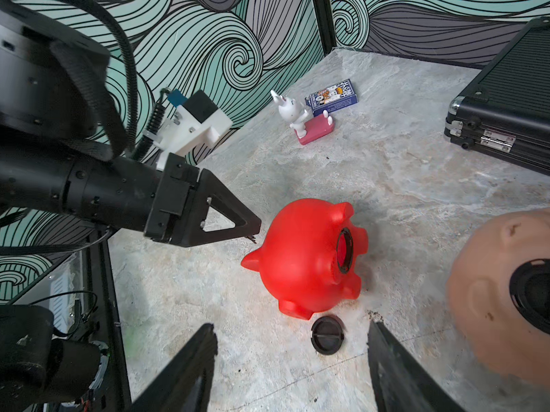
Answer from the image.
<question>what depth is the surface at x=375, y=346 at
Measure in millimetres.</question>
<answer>83 millimetres</answer>
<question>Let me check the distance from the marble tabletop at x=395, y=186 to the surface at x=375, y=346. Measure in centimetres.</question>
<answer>28.7 centimetres</answer>
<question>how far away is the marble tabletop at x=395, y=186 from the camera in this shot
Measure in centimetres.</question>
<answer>32.4 centimetres</answer>
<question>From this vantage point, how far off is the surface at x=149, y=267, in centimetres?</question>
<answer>42.5 centimetres</answer>
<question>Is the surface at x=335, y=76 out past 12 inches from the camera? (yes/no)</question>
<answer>yes</answer>
